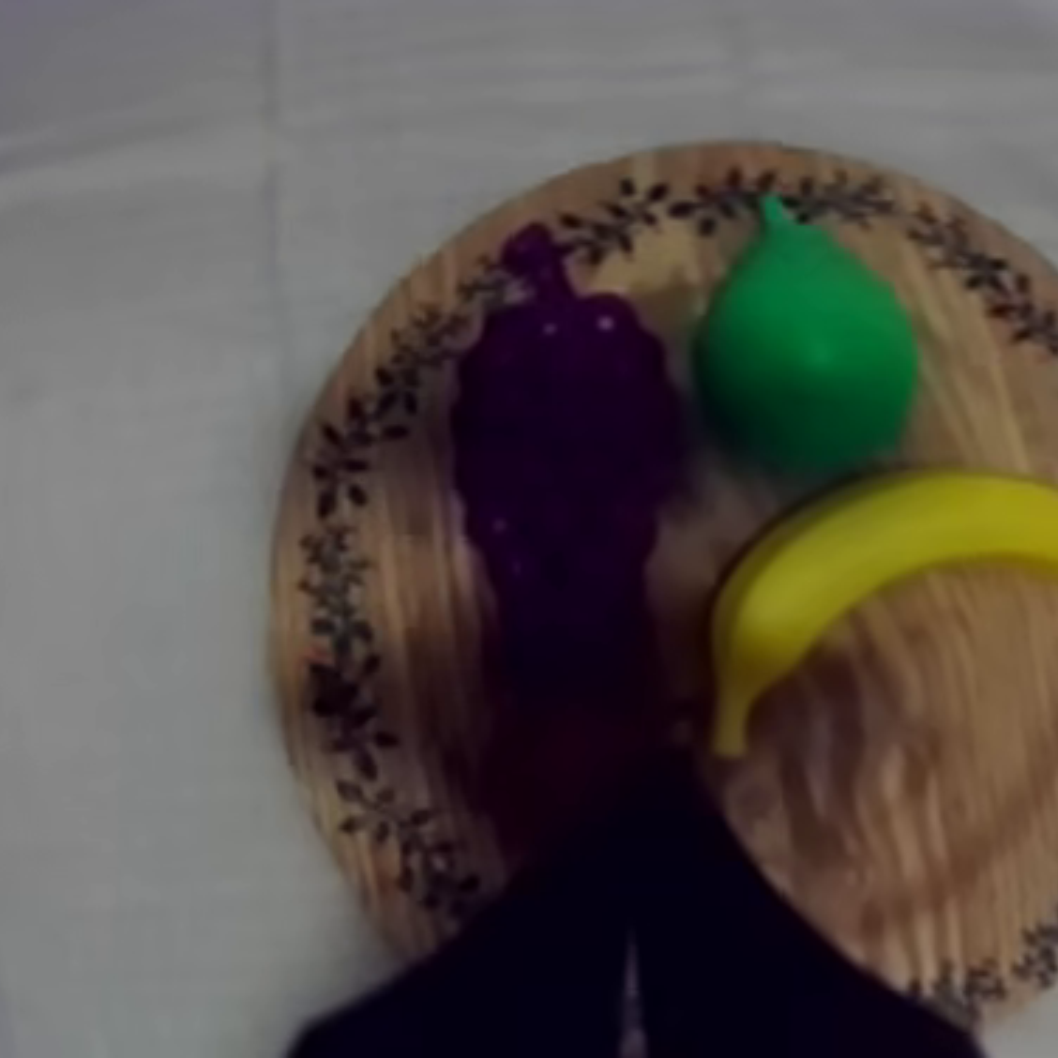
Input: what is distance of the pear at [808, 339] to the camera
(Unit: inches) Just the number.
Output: 11.5
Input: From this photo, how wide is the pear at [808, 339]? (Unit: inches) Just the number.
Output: 2.5
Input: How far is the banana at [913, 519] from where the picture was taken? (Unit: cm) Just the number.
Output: 30.7
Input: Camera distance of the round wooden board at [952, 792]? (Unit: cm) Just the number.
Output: 33.0
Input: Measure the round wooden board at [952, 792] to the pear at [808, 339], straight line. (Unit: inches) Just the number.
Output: 5.8
